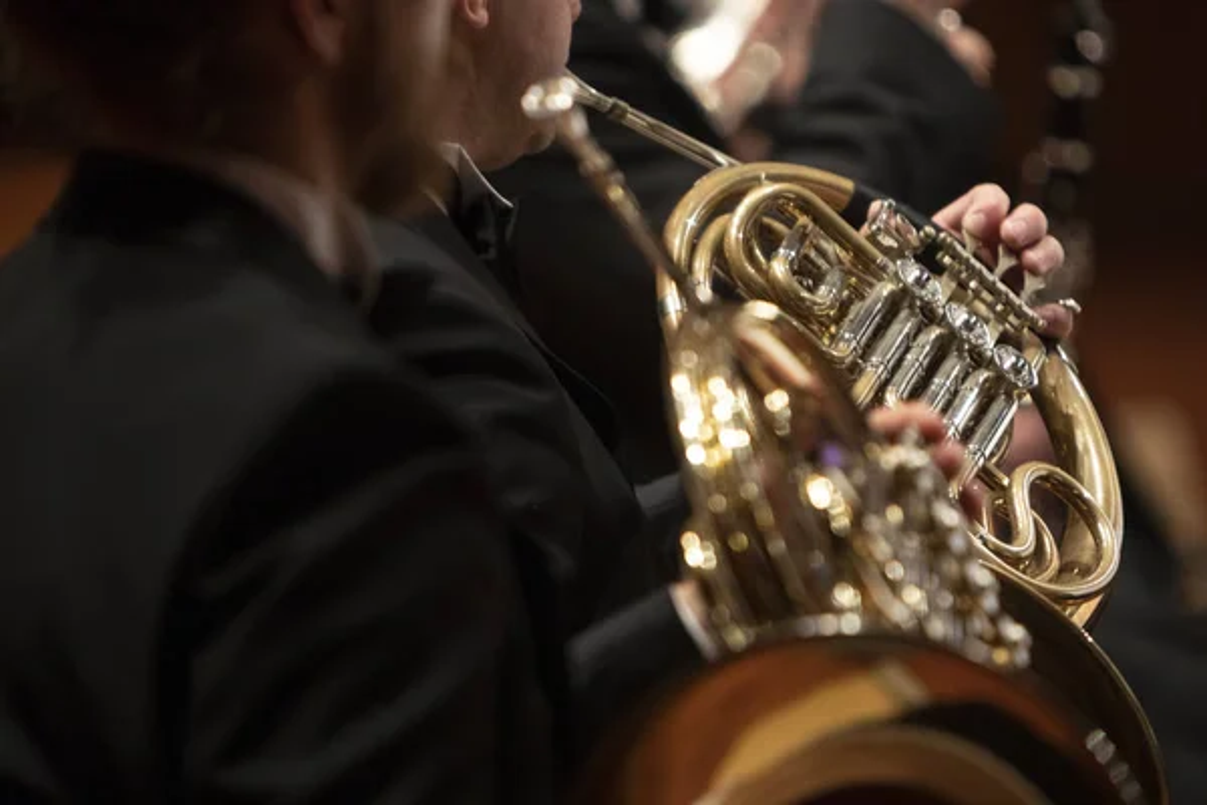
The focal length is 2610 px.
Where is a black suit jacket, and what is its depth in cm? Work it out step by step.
Position in the image: (542, 467)
Opposite edges: (417, 222), (658, 685)
Size in pixels = √((658 - 417)² + (685 - 222)²) = 522 px
True size ≈ 40.0 cm
Depth = focal length × true size / size in pixels = 2610 × 40.0 / 522 = 200.0 cm
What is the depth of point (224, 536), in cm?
155.8
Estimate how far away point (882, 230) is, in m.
2.264
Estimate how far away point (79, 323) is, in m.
1.605
